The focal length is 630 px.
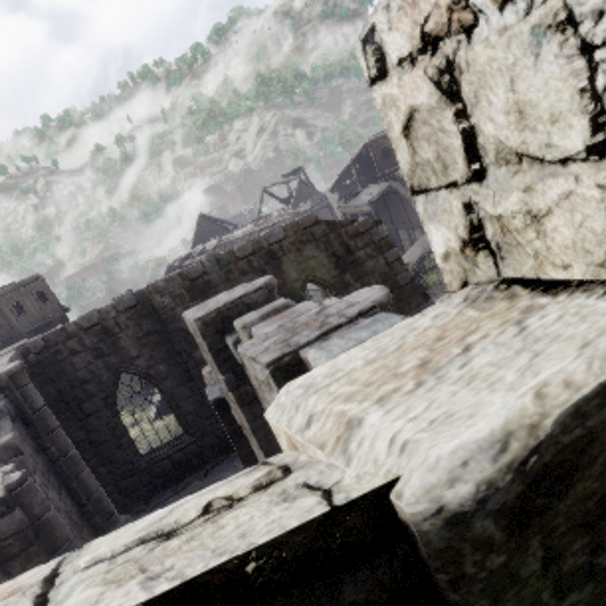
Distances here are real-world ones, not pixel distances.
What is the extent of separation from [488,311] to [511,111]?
0.44m

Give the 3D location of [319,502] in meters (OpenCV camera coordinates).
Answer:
(0.03, 0.32, 0.98)

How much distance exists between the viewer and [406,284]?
23.0 m

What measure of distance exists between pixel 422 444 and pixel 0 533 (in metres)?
10.5

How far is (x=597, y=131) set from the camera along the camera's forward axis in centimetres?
119

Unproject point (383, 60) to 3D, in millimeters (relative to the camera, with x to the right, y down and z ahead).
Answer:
(221, -637, 1743)

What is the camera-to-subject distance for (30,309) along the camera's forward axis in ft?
151

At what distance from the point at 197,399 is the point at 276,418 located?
19.9 metres

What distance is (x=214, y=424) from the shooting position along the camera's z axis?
21.1 metres

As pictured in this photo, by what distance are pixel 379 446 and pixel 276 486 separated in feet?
0.79

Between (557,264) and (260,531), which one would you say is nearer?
(260,531)

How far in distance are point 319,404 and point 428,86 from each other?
0.85 meters

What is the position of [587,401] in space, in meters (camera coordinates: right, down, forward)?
(0.45, 0.16, 0.95)

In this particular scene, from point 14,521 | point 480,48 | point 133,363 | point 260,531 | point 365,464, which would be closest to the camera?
point 260,531

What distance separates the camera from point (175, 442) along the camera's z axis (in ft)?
68.8

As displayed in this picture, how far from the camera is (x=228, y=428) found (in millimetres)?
14353

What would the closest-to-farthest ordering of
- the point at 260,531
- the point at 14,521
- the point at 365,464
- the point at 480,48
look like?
the point at 260,531 < the point at 365,464 < the point at 480,48 < the point at 14,521

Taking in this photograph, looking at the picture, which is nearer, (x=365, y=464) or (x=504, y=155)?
(x=365, y=464)

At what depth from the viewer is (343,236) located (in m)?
22.1

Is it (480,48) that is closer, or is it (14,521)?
(480,48)

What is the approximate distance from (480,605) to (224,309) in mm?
9760

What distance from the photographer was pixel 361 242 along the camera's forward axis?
22.3 m

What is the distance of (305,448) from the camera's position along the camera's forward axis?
133 cm
